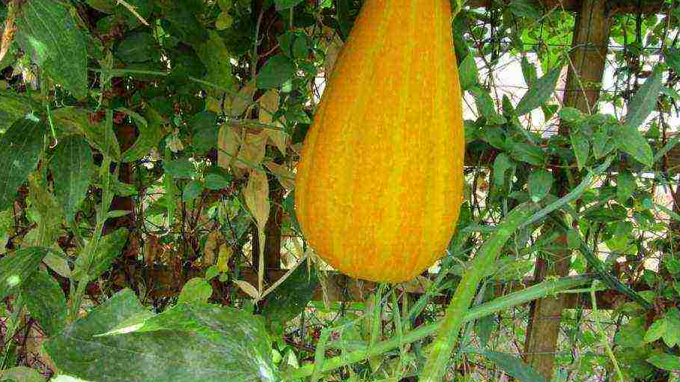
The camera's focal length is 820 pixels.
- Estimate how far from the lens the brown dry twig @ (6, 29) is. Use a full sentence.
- Measured from the camera, the brown dry twig @ (6, 29) is 0.550 m away.
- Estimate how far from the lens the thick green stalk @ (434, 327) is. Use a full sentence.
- Measured from the camera, the thick green stalk @ (434, 327) is 0.713 m away.
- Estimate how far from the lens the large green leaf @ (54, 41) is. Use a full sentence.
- Measured from the camera, the large green leaf @ (54, 41) is 0.566 m away.
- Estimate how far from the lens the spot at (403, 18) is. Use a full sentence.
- Measured from the camera, the spot at (403, 18) is 0.621 m away.
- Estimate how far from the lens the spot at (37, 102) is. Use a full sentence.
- Measured from the camera, the spot at (37, 102) is 0.671 m away.
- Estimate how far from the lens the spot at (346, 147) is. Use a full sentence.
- Measured from the camera, the spot at (346, 147) is 0.630 m away.
